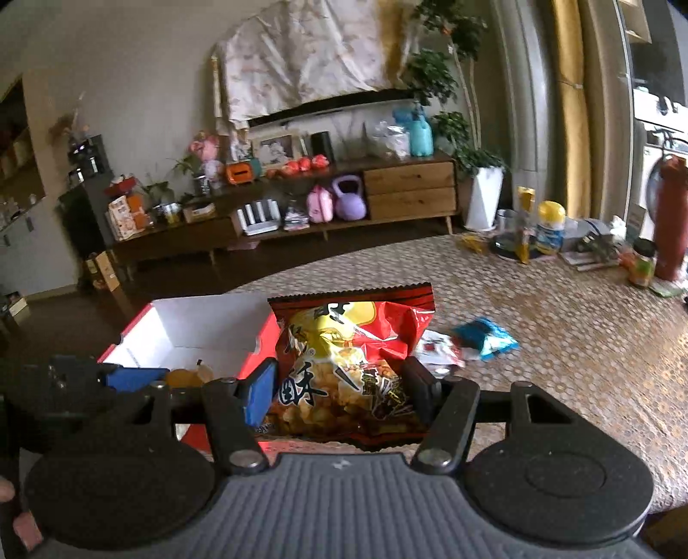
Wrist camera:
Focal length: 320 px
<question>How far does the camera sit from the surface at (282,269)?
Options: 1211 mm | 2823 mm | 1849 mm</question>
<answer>1849 mm</answer>
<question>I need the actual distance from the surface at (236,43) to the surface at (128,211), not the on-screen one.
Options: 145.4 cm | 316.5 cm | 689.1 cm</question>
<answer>145.4 cm</answer>
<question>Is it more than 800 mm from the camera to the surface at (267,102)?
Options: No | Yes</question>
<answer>Yes</answer>
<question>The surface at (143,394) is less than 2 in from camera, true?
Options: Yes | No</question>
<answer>No</answer>
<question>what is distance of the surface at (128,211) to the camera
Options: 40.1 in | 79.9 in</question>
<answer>79.9 in</answer>
